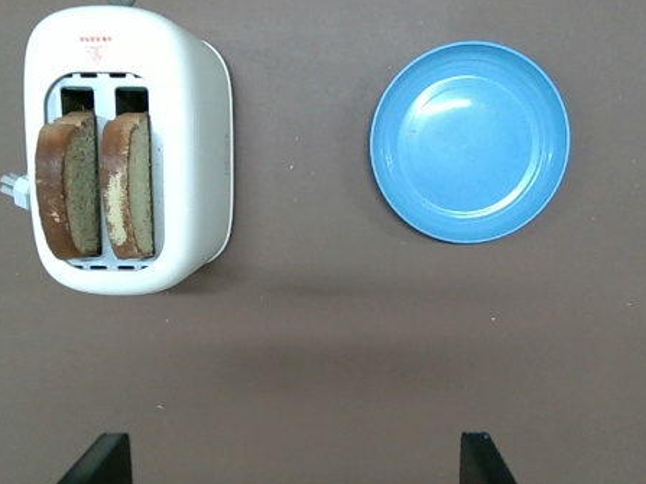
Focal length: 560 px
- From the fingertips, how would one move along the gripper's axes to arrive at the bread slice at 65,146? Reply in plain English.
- You'd move 16.9 cm left, 10.2 cm up and 21.9 cm forward.
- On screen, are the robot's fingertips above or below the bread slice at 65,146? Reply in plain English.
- In the image, the robot's fingertips are below the bread slice at 65,146.
